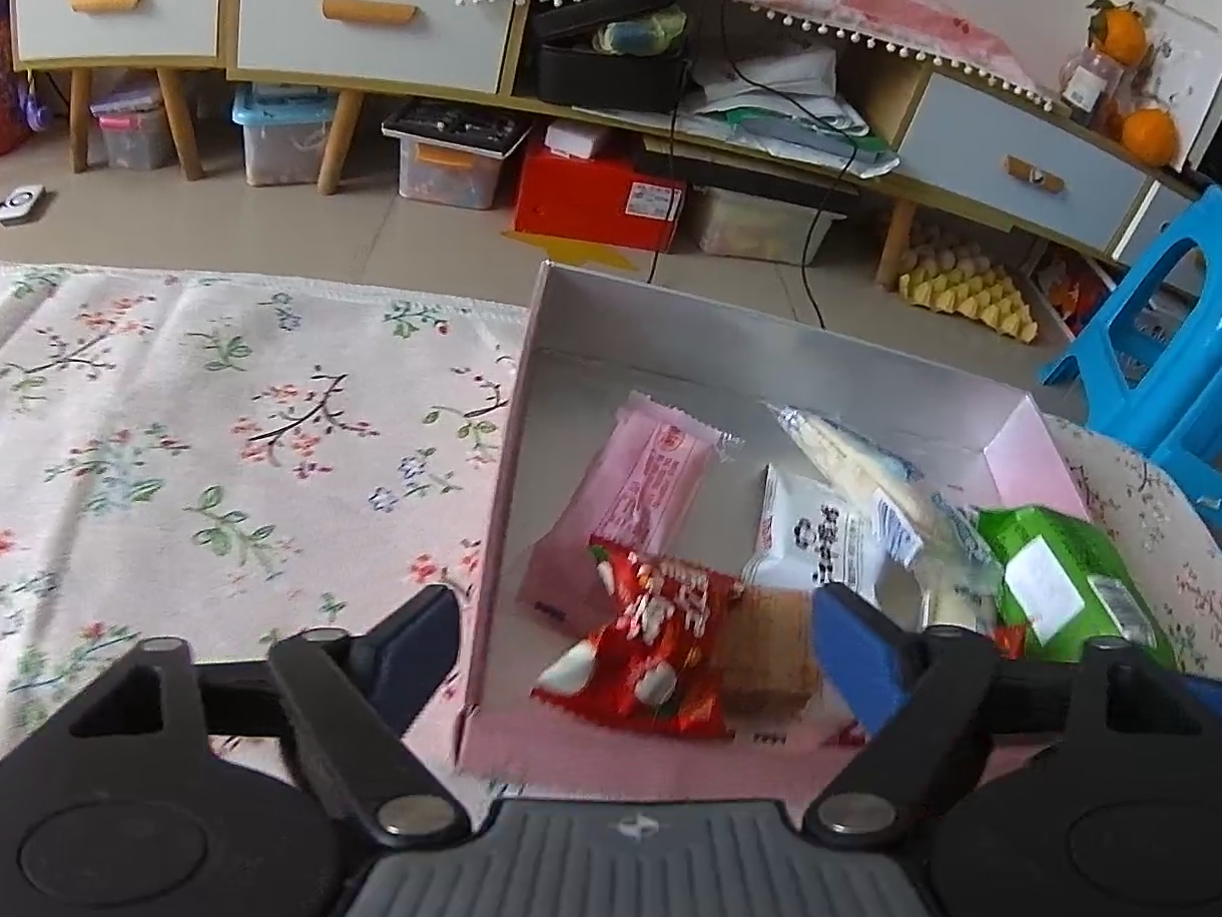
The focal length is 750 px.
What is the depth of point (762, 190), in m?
0.99
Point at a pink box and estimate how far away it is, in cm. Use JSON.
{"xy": [604, 336], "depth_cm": 32.1}
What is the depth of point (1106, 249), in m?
1.07
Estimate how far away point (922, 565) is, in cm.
24.6
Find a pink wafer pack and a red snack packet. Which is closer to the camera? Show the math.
Pink wafer pack: pixel (632, 499), depth ≈ 24.2 cm
Red snack packet: pixel (643, 675), depth ≈ 17.7 cm
Compare the depths: 17.7 < 24.2
Closer: red snack packet
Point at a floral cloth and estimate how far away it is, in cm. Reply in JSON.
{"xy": [81, 458], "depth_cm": 21.9}
